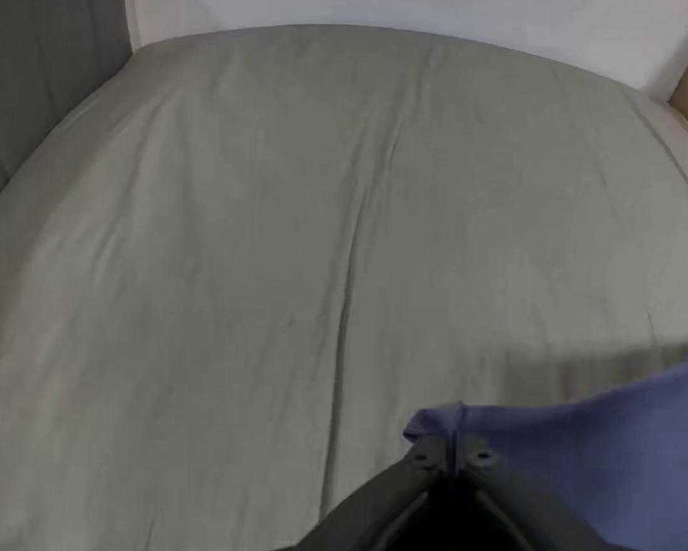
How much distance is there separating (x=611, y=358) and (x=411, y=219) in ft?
0.674

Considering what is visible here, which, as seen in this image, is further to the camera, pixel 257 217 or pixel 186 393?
pixel 257 217

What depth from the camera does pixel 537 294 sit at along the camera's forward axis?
0.836ft

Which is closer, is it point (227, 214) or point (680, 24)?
point (227, 214)

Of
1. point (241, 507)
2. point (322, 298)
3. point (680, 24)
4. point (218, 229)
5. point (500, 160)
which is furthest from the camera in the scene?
point (680, 24)

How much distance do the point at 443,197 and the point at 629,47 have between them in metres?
0.882

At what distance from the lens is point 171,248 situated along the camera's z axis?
0.293 m

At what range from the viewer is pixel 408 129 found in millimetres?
401

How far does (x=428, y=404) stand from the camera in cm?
20.9

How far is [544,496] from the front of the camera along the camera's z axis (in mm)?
61

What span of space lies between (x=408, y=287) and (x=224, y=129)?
308mm

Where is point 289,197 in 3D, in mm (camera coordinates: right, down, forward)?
(-52, -70, 325)

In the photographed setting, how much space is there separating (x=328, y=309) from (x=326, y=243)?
6.2 centimetres

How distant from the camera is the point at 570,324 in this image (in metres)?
0.236

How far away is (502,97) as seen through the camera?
483 mm

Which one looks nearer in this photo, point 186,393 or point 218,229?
point 186,393

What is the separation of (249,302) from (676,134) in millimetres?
911

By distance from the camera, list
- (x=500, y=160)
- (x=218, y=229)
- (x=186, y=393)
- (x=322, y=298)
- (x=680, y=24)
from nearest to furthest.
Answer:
1. (x=186, y=393)
2. (x=322, y=298)
3. (x=218, y=229)
4. (x=500, y=160)
5. (x=680, y=24)

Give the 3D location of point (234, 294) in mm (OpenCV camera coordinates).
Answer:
(-83, 13, 263)

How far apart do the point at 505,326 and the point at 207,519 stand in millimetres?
238

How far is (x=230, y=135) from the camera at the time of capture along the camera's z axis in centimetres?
39.8

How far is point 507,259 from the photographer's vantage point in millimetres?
278

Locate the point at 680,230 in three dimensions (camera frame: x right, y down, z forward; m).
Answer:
(0.419, -0.066, 0.310)
